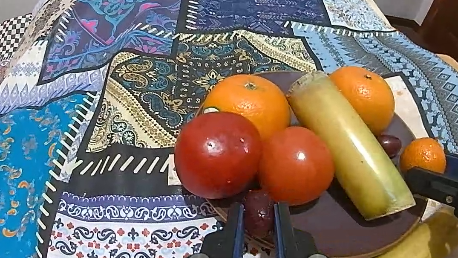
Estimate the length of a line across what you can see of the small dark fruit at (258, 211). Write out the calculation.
True size ≈ 2.5 cm
Edges: (258, 189), (258, 238)
Size in the image = 238 − 189 = 49 px
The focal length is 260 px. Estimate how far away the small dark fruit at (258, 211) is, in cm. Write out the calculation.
Depth = focal length × true size ÷ size in the image = 260 × 2.5 ÷ 49 = 13.3 cm
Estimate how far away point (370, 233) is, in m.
0.155
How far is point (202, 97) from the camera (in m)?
0.240
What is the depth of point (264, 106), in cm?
17.2
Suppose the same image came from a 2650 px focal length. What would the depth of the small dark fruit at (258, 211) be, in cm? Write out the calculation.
Depth = focal length × true size ÷ size in the image = 2650 × 2.5 ÷ 49 = 135.2 cm
